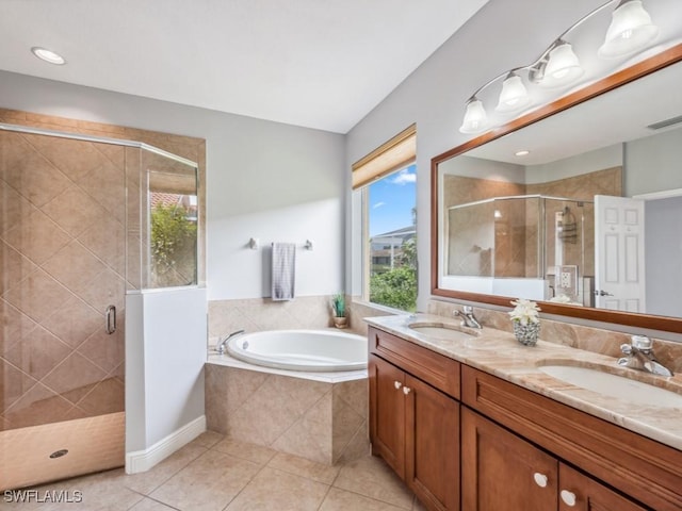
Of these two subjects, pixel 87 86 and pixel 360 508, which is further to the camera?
pixel 87 86

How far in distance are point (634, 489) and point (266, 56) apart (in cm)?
273

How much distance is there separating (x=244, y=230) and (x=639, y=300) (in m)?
2.92

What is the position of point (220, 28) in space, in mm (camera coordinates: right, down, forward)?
(-753, -1416, 1921)

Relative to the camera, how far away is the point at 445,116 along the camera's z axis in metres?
2.04

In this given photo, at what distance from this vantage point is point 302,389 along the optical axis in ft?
6.61

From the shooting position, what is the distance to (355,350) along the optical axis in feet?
9.70

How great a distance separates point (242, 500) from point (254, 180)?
2620mm

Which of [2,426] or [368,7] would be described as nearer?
[368,7]

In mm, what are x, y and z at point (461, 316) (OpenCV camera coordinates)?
(692, 350, 1766)

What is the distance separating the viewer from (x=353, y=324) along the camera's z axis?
330cm

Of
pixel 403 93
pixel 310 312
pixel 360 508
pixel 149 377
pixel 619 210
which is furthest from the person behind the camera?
pixel 310 312

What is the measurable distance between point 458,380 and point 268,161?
2.78 meters

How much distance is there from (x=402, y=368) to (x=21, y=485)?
223 centimetres

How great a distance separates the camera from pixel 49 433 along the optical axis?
2146 mm

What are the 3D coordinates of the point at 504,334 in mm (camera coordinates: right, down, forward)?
(820, 398, 1547)

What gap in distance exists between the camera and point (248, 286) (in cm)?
315

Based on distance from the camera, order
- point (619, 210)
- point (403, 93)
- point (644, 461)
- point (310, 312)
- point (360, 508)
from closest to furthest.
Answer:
point (644, 461), point (619, 210), point (360, 508), point (403, 93), point (310, 312)

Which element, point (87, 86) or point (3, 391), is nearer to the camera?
point (3, 391)

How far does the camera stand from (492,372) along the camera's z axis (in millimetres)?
1072

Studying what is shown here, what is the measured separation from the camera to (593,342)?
1.22 m

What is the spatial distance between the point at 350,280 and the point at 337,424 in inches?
67.5

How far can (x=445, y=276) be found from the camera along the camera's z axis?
2.05m
